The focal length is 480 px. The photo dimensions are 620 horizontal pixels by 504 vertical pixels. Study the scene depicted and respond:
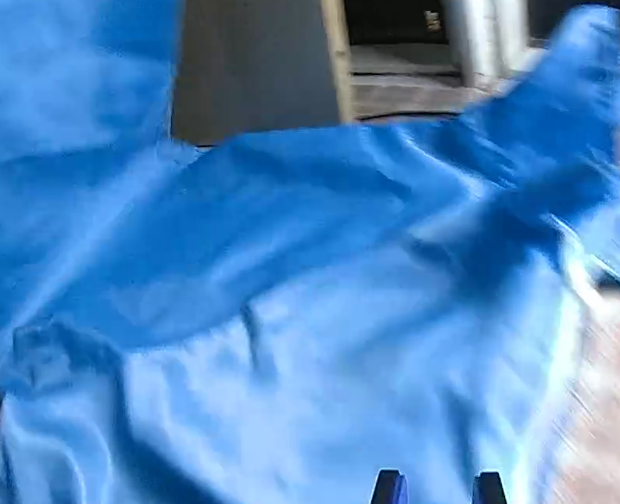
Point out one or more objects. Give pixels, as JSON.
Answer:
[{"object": "blue garment", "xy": [249, 277]}]

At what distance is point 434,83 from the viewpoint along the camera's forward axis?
0.394 metres

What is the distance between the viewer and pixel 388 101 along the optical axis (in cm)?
39.9

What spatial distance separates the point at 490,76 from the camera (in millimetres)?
381

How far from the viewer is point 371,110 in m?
0.404
